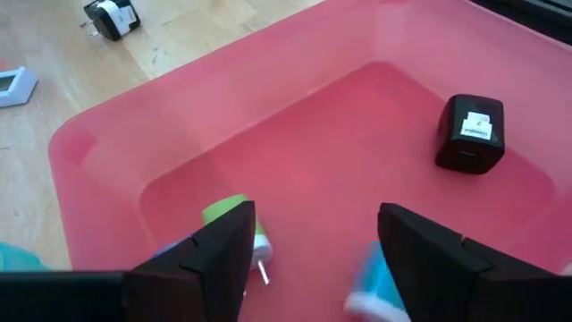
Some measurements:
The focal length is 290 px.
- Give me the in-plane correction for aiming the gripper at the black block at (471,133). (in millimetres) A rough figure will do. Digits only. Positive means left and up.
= -96, 13
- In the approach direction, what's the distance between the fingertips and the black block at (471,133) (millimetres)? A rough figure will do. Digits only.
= 65
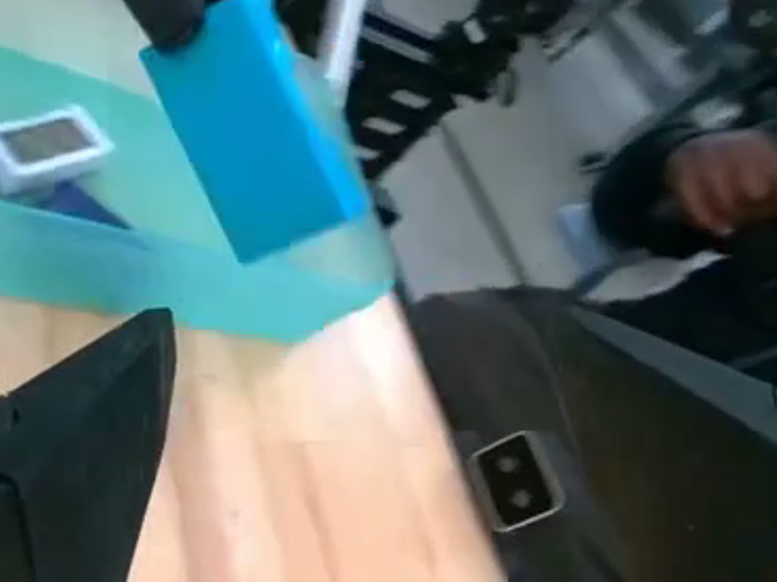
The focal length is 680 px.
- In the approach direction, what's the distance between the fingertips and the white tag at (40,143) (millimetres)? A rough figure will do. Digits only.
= 225
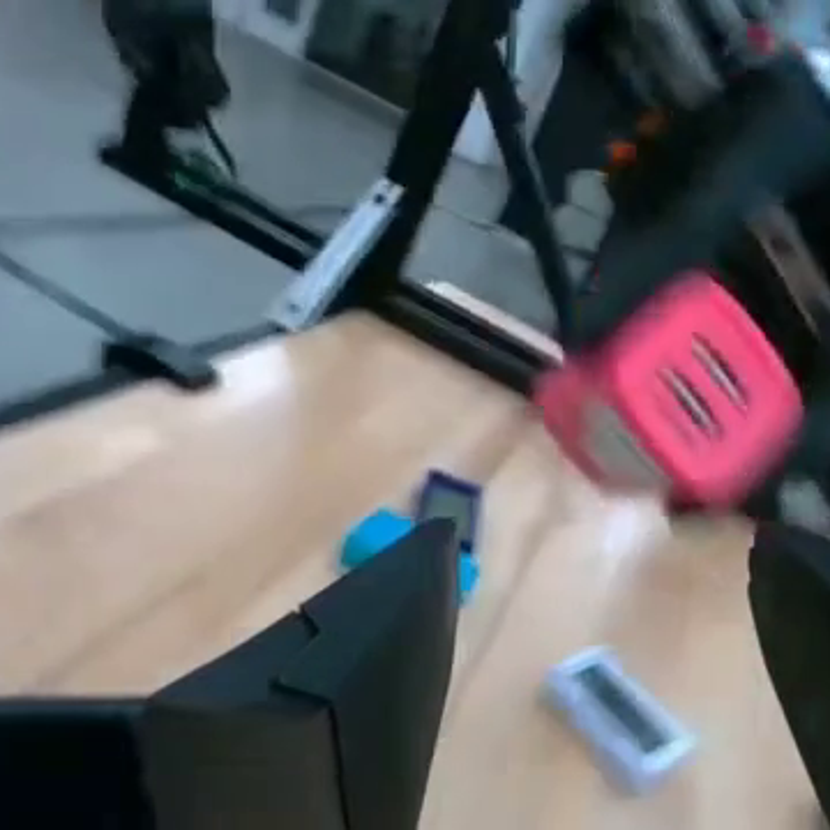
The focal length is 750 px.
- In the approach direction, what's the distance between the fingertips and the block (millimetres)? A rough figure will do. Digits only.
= 35
